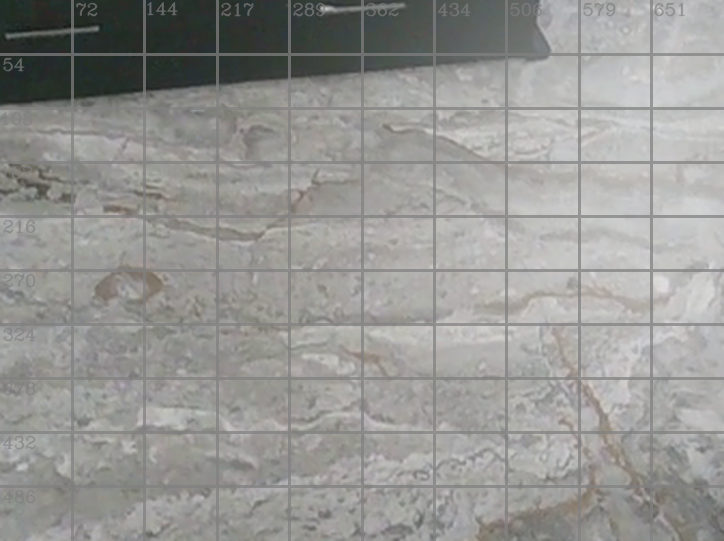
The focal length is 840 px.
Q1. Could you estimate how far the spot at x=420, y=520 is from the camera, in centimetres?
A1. 15.7 cm

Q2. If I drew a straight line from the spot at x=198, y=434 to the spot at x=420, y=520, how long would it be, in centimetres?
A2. 4.7 cm

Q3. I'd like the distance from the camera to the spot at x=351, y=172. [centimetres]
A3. 21.8 cm

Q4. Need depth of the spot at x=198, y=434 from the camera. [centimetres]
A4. 16.6 cm

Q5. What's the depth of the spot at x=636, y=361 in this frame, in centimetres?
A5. 18.5 cm

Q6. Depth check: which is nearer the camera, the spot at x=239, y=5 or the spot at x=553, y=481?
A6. the spot at x=553, y=481

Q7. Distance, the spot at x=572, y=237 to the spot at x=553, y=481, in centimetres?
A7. 6.8 cm

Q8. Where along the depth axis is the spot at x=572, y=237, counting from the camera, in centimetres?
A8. 20.8 cm

